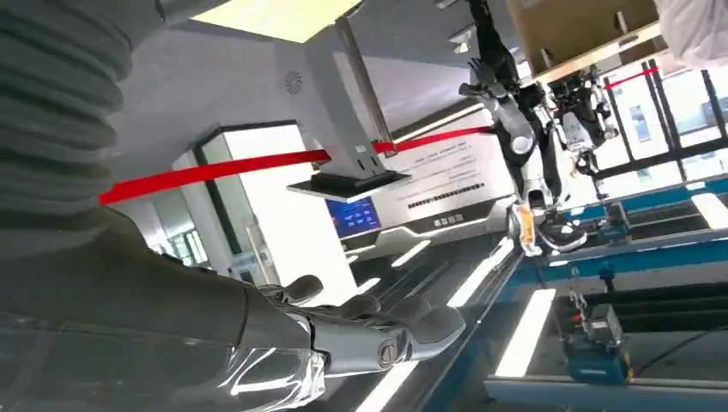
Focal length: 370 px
1. which one closer to camera, the point at <581, 94> or the point at <530, 189>?
the point at <530, 189>
2. I need to know which of the point at <269, 249> and the point at <345, 172> is farther from the camera.
the point at <269, 249>
3. Is the point at <534, 205> less than 0.8 meters away from where the picture was taken? True or false?
false
4. Which would the camera see as farther away: the point at <574, 392> or the point at <589, 90>?
the point at <589, 90>
5. Between the point at <269, 249> and the point at <345, 172>, how far is it (metres)? No need to be exact.
2.2 meters
